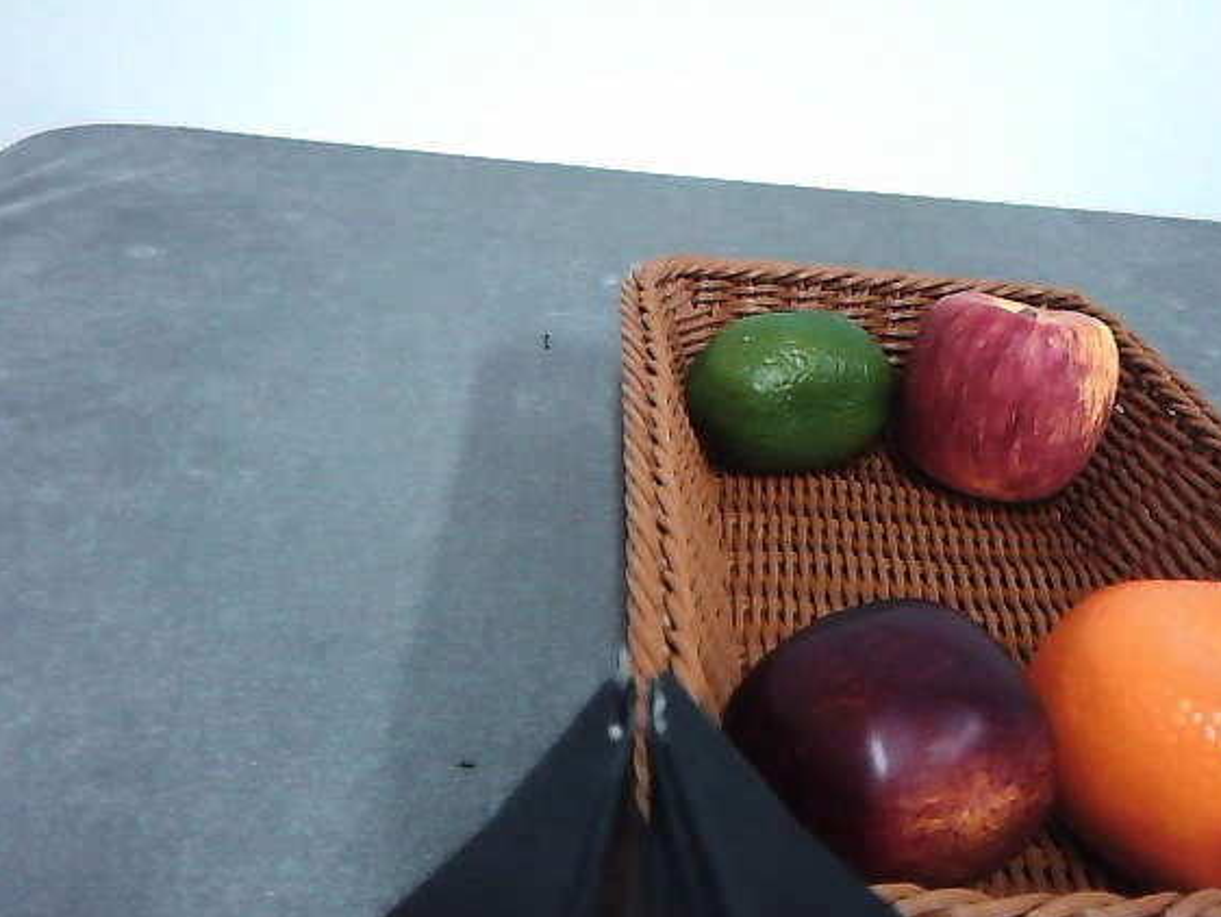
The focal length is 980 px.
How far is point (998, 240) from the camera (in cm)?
66.1
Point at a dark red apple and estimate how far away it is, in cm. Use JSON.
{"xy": [900, 733], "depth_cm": 19.2}
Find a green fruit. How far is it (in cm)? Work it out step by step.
Location: (791, 387)
Edge pixels: (785, 310), (796, 471)
Size in the image = sqrt((796 - 785)^2 + (471 - 310)^2) = 161 px
True size: about 5.7 cm
Distance from the camera = focal length * true size / size in the image = 980 * 5.7 / 161 = 34.7 cm
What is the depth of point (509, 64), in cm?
66.4
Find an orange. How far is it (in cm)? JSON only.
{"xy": [1189, 731], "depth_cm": 20.5}
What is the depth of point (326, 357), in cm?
43.1
